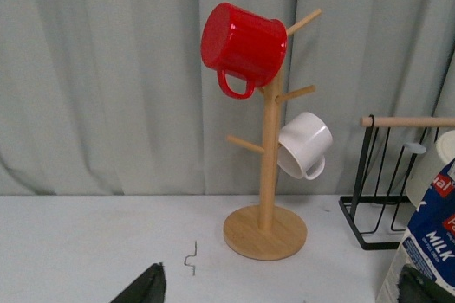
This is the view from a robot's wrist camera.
[request] What would it take, sideways and vertically, for the arm to point at the cup at (244,43)? Round it.
[reply] 1 centimetre left, then 3 centimetres up
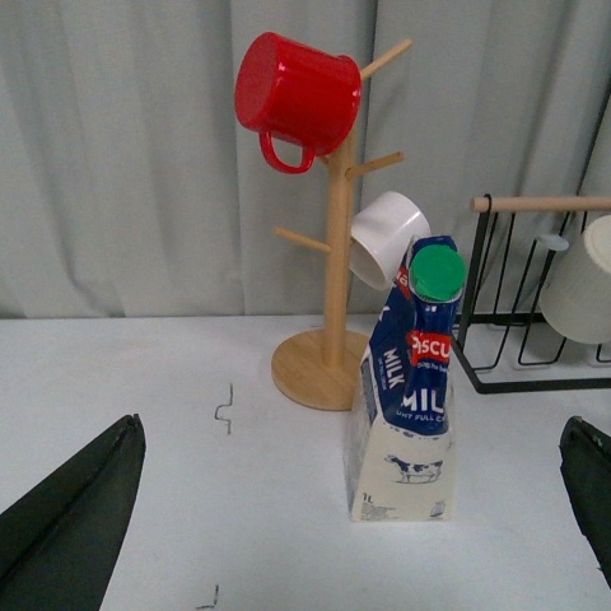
[request] What would it take, sideways and vertically, for the arm to point at the cup at (298,94)? Round it.
[reply] 1 centimetre left, then 3 centimetres up
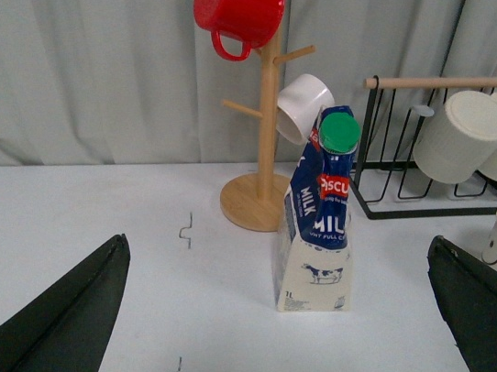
[request] What would it take, sideways and vertically, for the arm to point at the cup at (239,4)? Round it.
[reply] 1 centimetre left, then 3 centimetres up
